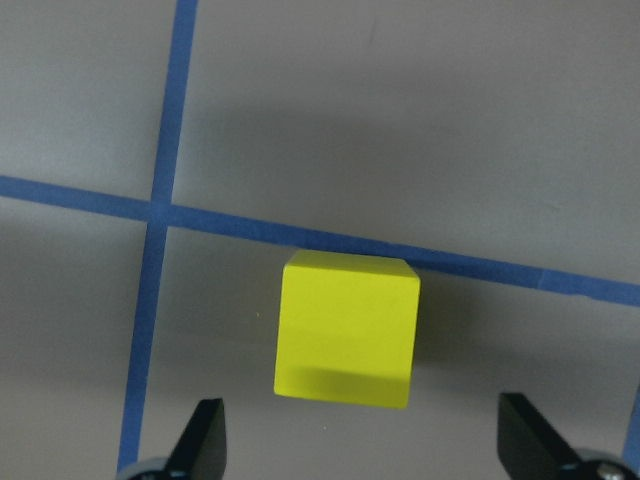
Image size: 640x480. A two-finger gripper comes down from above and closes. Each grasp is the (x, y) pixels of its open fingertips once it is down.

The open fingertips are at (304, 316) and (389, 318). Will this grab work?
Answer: No

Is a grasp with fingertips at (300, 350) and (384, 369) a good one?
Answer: No

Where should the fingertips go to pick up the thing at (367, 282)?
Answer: [[263, 309], [430, 325]]

